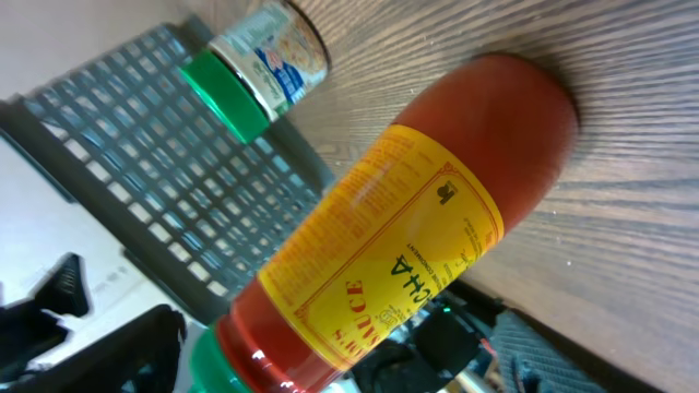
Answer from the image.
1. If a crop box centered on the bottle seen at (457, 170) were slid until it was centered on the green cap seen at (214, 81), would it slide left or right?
Left
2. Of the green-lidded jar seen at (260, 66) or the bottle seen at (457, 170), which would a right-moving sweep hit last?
The bottle
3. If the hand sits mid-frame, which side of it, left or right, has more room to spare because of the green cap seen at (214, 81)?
Right
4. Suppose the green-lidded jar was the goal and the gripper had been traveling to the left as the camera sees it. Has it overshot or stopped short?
Stopped short
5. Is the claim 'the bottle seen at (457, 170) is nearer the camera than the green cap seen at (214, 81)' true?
Yes
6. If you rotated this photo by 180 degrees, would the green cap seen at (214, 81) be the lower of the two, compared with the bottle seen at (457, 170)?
Yes
